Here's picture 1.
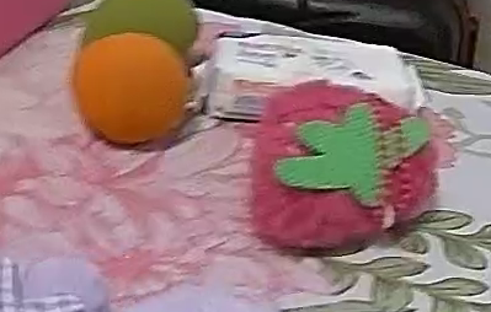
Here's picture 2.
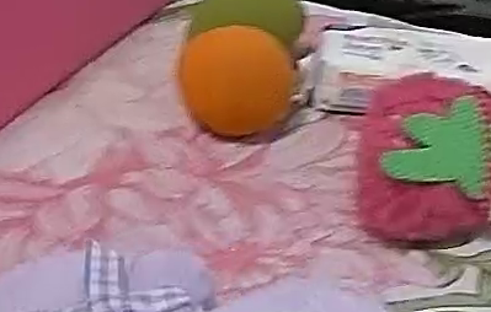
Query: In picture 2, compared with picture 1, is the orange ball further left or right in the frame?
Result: right
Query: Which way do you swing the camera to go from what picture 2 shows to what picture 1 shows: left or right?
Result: right
